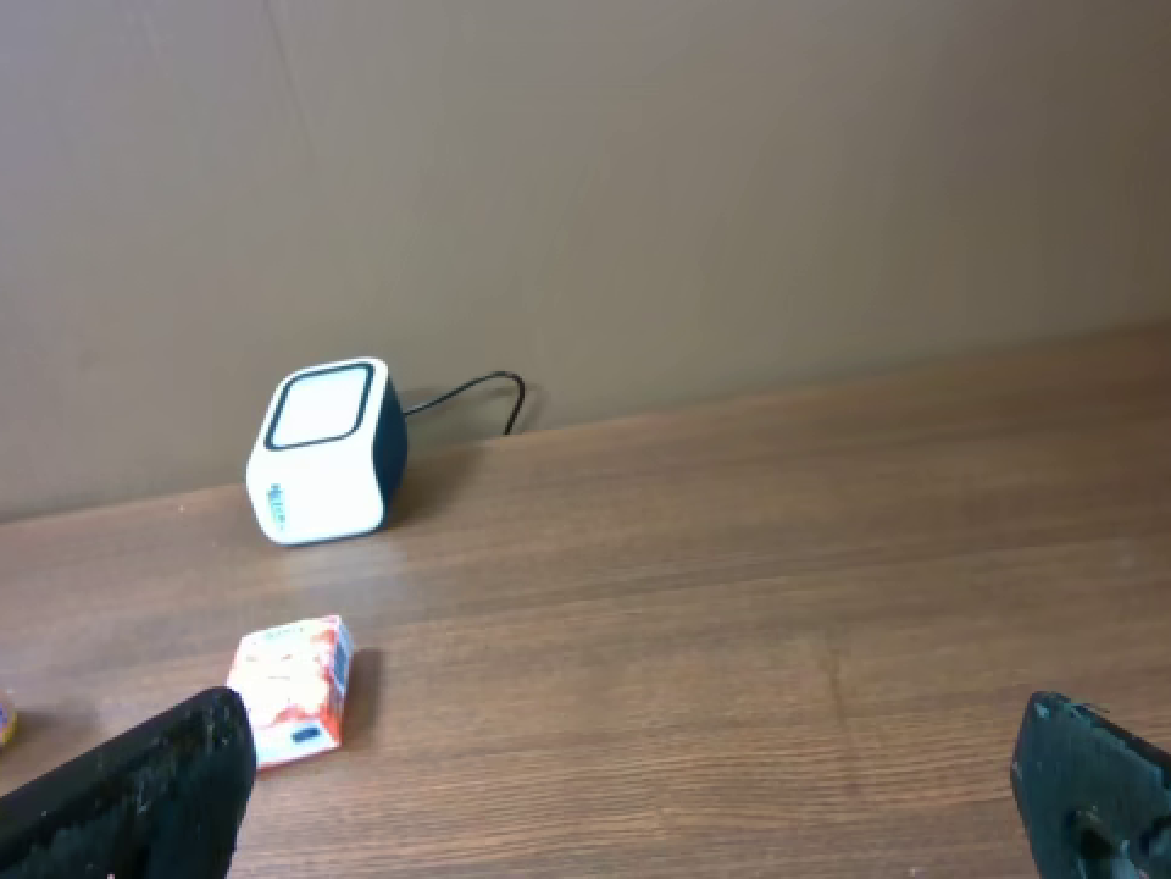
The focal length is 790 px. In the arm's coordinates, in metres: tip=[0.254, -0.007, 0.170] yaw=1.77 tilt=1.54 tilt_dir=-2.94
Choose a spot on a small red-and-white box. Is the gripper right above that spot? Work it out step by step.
Small red-and-white box: at (291, 658)
Where the gripper would land: below the picture
Error right in the picture ≈ -0.197 m
Error up in the picture ≈ 0.223 m
Picture right, in the arm's axes = (cos(yaw), sin(yaw)) = (cos(1.77), sin(1.77)) = (-0.198, 0.980)
Picture up, in the arm's axes = (-sin(yaw), cos(yaw)) = (-0.980, -0.198)
Move = error right × picture right + error up × picture up = -0.197 × (-0.198, 0.980) + 0.223 × (-0.980, -0.198) = (-0.180, -0.237) m
New position = tip + move = (0.254, -0.007) + (-0.180, -0.237) = (0.074, -0.244) m
Length of the move = √((-0.180)² + (-0.237)²) = 0.298 m
Lined up (within 0.02 m)? 0.298 ≥ 0.02, so no
